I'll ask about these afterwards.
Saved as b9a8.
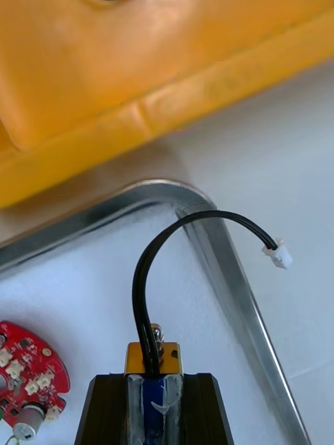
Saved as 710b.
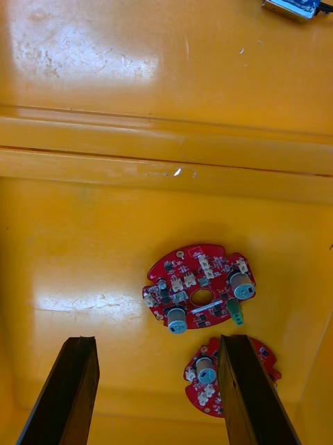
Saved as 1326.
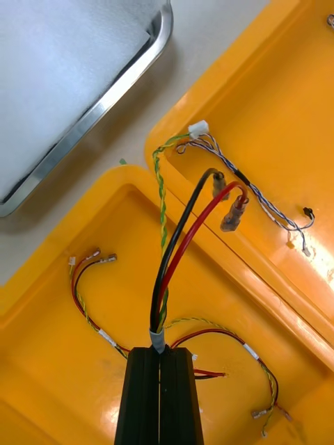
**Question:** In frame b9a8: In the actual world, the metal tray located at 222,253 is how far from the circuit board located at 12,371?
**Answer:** 15.3 cm.

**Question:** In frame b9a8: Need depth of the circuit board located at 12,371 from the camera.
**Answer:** 20.5 cm.

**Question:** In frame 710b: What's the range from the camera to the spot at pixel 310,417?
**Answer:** 26.4 cm.

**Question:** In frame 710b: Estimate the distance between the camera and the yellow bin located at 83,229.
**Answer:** 22.3 cm.

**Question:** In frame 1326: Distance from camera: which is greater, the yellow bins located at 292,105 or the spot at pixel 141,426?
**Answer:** The yellow bins located at 292,105.

